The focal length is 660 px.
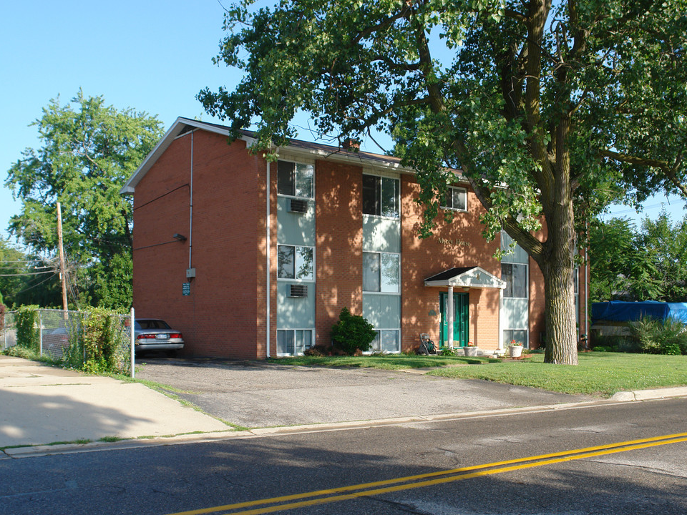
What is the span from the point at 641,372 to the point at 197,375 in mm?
10886

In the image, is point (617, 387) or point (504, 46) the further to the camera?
point (504, 46)

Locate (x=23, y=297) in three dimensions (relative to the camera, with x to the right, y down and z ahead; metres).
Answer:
(-25.97, 3.28, 54.35)

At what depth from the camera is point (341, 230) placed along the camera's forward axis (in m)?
23.7

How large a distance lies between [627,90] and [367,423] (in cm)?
1138

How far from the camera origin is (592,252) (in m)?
35.5

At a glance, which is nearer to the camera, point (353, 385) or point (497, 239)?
point (353, 385)

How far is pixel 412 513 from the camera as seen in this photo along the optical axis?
528 cm

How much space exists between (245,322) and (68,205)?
28.1m

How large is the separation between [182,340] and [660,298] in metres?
31.9

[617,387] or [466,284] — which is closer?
[617,387]

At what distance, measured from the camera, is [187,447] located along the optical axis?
838 centimetres

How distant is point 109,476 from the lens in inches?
262

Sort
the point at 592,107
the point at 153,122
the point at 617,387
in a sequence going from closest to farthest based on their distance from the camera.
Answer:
the point at 617,387 → the point at 592,107 → the point at 153,122

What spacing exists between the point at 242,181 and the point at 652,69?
1288 cm

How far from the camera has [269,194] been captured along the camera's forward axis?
22.0 metres

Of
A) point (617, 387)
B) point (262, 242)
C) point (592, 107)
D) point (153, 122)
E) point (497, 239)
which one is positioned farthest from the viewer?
point (153, 122)

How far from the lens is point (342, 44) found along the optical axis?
16.5m

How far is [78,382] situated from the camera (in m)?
12.6

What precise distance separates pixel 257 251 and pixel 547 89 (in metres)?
10.2

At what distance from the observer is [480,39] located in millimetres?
18985

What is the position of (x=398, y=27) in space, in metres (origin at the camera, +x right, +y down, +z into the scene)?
(1.35, -5.67, 16.28)

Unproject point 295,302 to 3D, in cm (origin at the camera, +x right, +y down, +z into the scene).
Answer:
(-161, 151, 2244)
